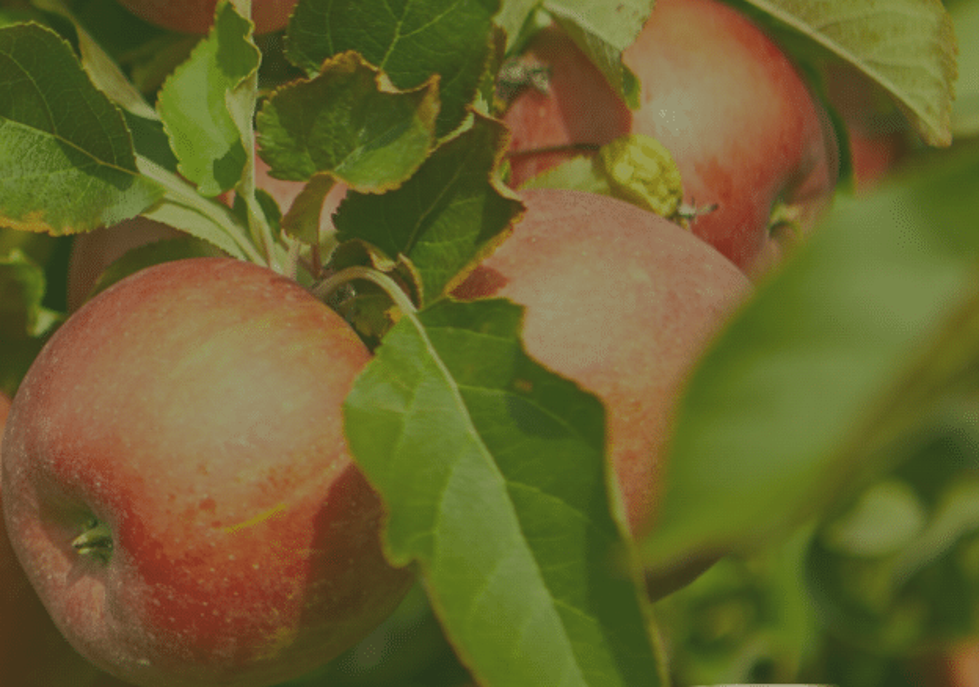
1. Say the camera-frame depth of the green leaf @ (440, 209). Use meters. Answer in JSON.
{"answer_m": 0.297}
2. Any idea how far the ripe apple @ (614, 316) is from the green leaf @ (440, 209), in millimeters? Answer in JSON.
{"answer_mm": 39}
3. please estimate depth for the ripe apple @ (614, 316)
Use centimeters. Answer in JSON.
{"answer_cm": 29.4}
